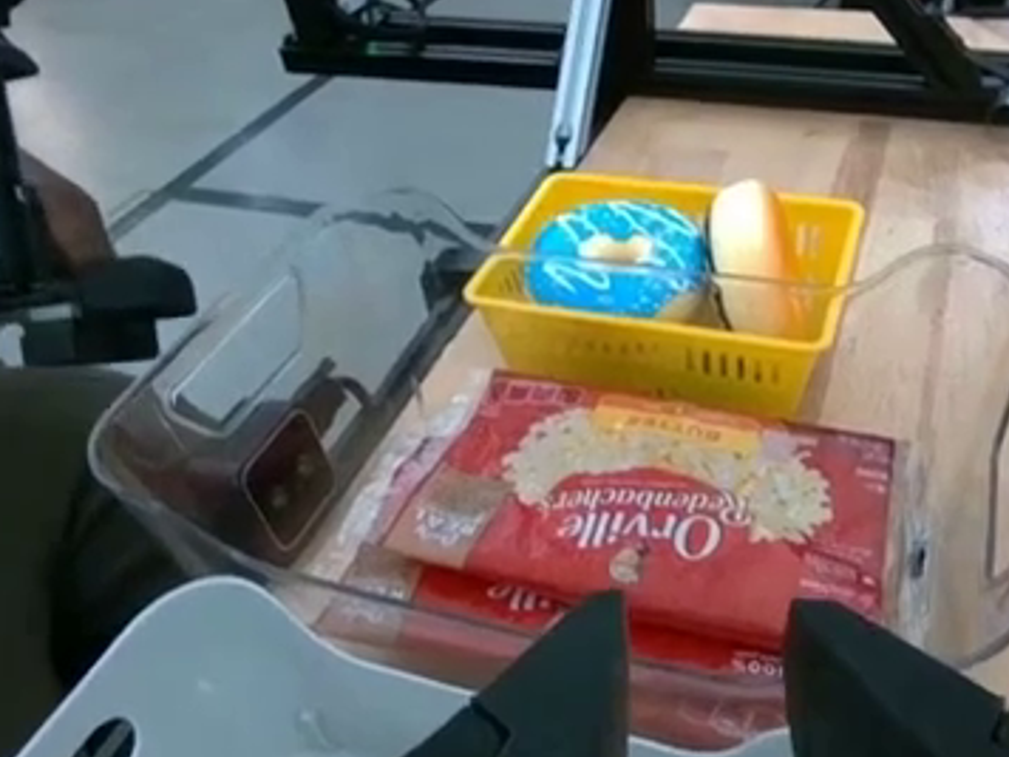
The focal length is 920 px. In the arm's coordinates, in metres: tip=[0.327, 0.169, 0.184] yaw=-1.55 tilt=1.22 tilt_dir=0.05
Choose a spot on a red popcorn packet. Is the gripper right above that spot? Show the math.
Red popcorn packet: pixel (593, 491)
Spot straight below the gripper: below the picture
Gap right in the picture ≈ -0.029 m
Gap up in the picture ≈ 0.159 m
Picture right, in the arm's axes = (cos(yaw), sin(yaw)) = (cos(-1.55), sin(-1.55)) = (0.021, -1.000)
Picture up, in the arm's axes = (-sin(yaw), cos(yaw)) = (1.000, 0.021)
Move = gap right · picture right + gap up · picture up = -0.029 · (0.021, -1.000) + 0.159 · (1.000, 0.021) = (0.158, 0.032) m
New position = tip + move = (0.327, 0.169) + (0.158, 0.032) = (0.485, 0.201) m
Distance to move = √(0.158² + 0.032²) = 0.161 m
Lined up (within 0.02 m)? 0.161 ≥ 0.02, so no
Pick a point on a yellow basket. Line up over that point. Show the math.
Yellow basket: pixel (712, 367)
Spot straight below the gripper: below the picture
Gap right in the picture ≈ 0.017 m
Gap up in the picture ≈ 0.234 m
Picture right, in the arm's axes = (cos(yaw), sin(yaw)) = (cos(-1.55), sin(-1.55)) = (0.021, -1.000)
Picture up, in the arm's axes = (-sin(yaw), cos(yaw)) = (1.000, 0.021)
Move = gap right · picture right + gap up · picture up = 0.017 · (0.021, -1.000) + 0.234 · (1.000, 0.021) = (0.234, -0.012) m
New position = tip + move = (0.327, 0.169) + (0.234, -0.012) = (0.561, 0.157) m
Distance to move = √(0.234² + (-0.012)²) = 0.234 m
Lined up already (within 0.02 m)? 0.234 ≥ 0.02, so no
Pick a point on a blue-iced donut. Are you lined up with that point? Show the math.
Blue-iced donut: pixel (619, 228)
Spot straight below the gripper: below the picture
Gap right in the picture ≈ -0.018 m
Gap up in the picture ≈ 0.300 m
Picture right, in the arm's axes = (cos(yaw), sin(yaw)) = (cos(-1.55), sin(-1.55)) = (0.021, -1.000)
Picture up, in the arm's axes = (-sin(yaw), cos(yaw)) = (1.000, 0.021)
Move = gap right · picture right + gap up · picture up = -0.018 · (0.021, -1.000) + 0.300 · (1.000, 0.021) = (0.300, 0.024) m
New position = tip + move = (0.327, 0.169) + (0.300, 0.024) = (0.627, 0.193) m
Distance to move = √(0.300² + 0.024²) = 0.301 m
Lined up (within 0.02 m)? 0.301 ≥ 0.02, so no
